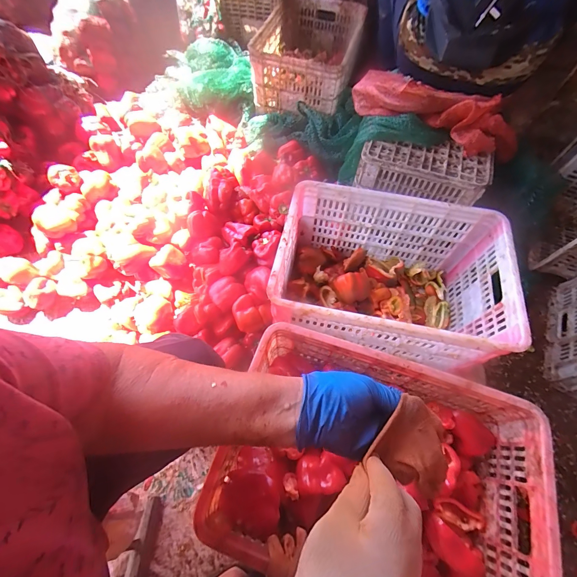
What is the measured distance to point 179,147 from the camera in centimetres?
104.8

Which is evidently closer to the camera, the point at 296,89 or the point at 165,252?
the point at 165,252

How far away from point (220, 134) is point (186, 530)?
1.24m

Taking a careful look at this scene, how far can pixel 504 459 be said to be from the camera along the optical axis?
555 millimetres

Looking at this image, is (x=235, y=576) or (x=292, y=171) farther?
(x=292, y=171)

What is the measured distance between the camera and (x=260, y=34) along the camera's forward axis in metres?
1.21

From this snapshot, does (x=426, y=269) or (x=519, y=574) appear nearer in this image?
(x=519, y=574)

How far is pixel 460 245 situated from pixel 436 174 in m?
0.20

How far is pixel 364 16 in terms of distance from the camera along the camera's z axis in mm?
1340

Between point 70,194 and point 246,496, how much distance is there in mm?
1004

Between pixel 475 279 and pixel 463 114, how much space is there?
436 millimetres

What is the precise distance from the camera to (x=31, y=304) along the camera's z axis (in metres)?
0.88

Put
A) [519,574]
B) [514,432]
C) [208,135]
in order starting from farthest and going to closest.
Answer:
[208,135] → [514,432] → [519,574]

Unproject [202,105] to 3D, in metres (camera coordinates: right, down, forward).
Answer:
(-0.351, -0.745, 1.207)

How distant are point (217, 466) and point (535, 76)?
80.43 inches

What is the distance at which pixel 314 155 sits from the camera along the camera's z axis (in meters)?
1.08

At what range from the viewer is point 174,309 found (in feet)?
2.80

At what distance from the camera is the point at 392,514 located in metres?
0.23

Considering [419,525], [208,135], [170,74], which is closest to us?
[419,525]

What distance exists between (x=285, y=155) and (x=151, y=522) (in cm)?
112.0

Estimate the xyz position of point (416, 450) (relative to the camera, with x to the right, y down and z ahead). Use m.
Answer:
(0.125, 0.158, 0.290)

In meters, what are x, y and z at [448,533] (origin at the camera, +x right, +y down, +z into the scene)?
(0.273, 0.418, 0.505)

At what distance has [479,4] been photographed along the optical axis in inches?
28.60
